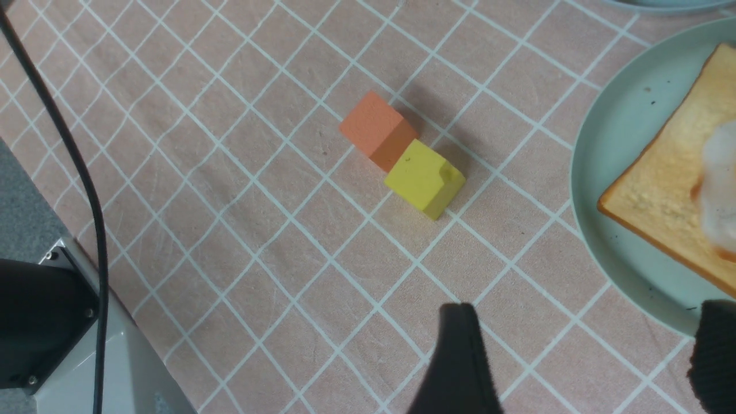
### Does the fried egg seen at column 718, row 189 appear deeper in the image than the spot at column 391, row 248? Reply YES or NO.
NO.

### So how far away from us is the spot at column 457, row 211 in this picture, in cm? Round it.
35 cm.

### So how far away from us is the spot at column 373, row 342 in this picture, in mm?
349 mm.

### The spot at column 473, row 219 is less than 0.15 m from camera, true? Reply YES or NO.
NO.

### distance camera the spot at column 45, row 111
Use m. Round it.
0.53 m.

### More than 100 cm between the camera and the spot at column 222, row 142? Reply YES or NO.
NO.

